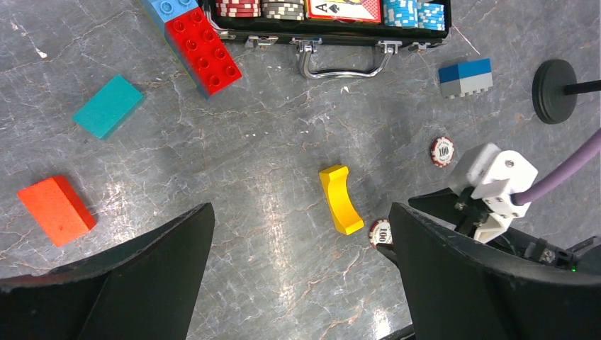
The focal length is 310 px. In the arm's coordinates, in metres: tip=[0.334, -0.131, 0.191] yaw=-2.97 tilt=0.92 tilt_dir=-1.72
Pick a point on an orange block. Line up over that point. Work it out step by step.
Orange block: at (51, 200)
Spot straight below the gripper: (233, 185)
Error right in the picture ~ -0.144 m
Error up in the picture ~ -0.005 m
Picture right, in the arm's axes = (cos(yaw), sin(yaw)) = (cos(-2.97), sin(-2.97)) = (-0.985, -0.171)
Picture up, in the arm's axes = (-sin(yaw), cos(yaw)) = (0.171, -0.985)
Move = error right * picture right + error up * picture up = -0.144 * (-0.985, -0.171) + (-0.005) * (0.171, -0.985) = (0.141, 0.030) m
Goal = tip + move = (0.334, -0.131) + (0.141, 0.030) = (0.475, -0.101) m
Distance to move = sqrt(0.141**2 + 0.030**2) = 0.144 m
Lined up to begin with (within 0.02 m)? 0.144 >= 0.02, so no
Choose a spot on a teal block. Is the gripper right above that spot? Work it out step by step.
Teal block: at (109, 108)
Spot straight below the gripper: (233, 185)
Error right in the picture ~ -0.104 m
Error up in the picture ~ 0.068 m
Picture right, in the arm's axes = (cos(yaw), sin(yaw)) = (cos(-2.97), sin(-2.97)) = (-0.985, -0.171)
Picture up, in the arm's axes = (-sin(yaw), cos(yaw)) = (0.171, -0.985)
Move = error right * picture right + error up * picture up = -0.104 * (-0.985, -0.171) + 0.068 * (0.171, -0.985) = (0.114, -0.049) m
Goal = tip + move = (0.334, -0.131) + (0.114, -0.049) = (0.448, -0.180) m
Distance to move = sqrt(0.114**2 + (-0.049)**2) = 0.124 m
Lined up (within 0.02 m)? 0.124 >= 0.02, so no
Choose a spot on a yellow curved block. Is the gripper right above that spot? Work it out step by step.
Yellow curved block: at (332, 176)
Spot straight below the gripper: (233, 185)
Error right in the picture ~ 0.104 m
Error up in the picture ~ 0.008 m
Picture right, in the arm's axes = (cos(yaw), sin(yaw)) = (cos(-2.97), sin(-2.97)) = (-0.985, -0.171)
Picture up, in the arm's axes = (-sin(yaw), cos(yaw)) = (0.171, -0.985)
Move = error right * picture right + error up * picture up = 0.104 * (-0.985, -0.171) + 0.008 * (0.171, -0.985) = (-0.101, -0.026) m
Goal = tip + move = (0.334, -0.131) + (-0.101, -0.026) = (0.233, -0.157) m
Distance to move = sqrt((-0.101)**2 + (-0.026)**2) = 0.104 m
Lined up (within 0.02 m)? 0.104 >= 0.02, so no
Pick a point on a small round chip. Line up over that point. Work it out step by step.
Small round chip: at (443, 148)
Spot straight below the gripper: (233, 185)
Error right in the picture ~ 0.290 m
Error up in the picture ~ 0.044 m
Picture right, in the arm's axes = (cos(yaw), sin(yaw)) = (cos(-2.97), sin(-2.97)) = (-0.985, -0.171)
Picture up, in the arm's axes = (-sin(yaw), cos(yaw)) = (0.171, -0.985)
Move = error right * picture right + error up * picture up = 0.290 * (-0.985, -0.171) + 0.044 * (0.171, -0.985) = (-0.278, -0.093) m
Goal = tip + move = (0.334, -0.131) + (-0.278, -0.093) = (0.056, -0.224) m
Distance to move = sqrt((-0.278)**2 + (-0.093)**2) = 0.293 m
Lined up to begin with (within 0.02 m)? 0.293 >= 0.02, so no
